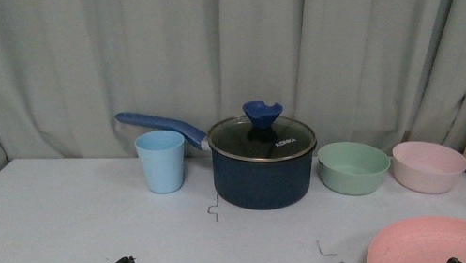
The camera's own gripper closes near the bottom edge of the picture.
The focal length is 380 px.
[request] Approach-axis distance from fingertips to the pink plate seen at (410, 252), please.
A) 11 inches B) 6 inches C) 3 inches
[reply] A)
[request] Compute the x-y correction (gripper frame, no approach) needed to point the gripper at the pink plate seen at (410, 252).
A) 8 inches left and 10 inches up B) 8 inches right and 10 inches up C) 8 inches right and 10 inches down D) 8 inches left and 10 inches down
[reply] C)
